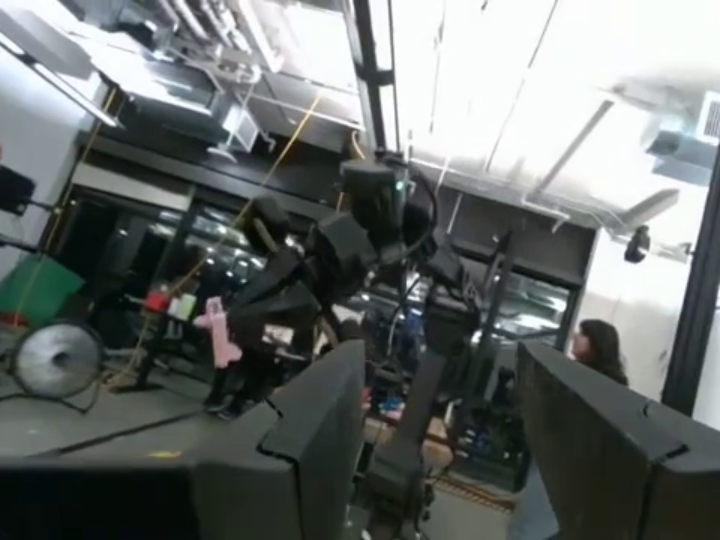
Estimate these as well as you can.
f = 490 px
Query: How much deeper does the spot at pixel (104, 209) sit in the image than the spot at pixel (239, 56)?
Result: Approximately 112 cm.
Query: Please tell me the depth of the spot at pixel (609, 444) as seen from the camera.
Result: Approximately 7 cm.
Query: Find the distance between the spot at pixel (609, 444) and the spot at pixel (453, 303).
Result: Approximately 71 cm.
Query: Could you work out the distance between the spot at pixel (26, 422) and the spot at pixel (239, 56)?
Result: Approximately 313 cm.
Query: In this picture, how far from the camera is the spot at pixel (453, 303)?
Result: Approximately 76 cm.
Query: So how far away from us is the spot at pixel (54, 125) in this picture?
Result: Approximately 478 cm.
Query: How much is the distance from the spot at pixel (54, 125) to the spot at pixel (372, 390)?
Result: Approximately 441 cm.
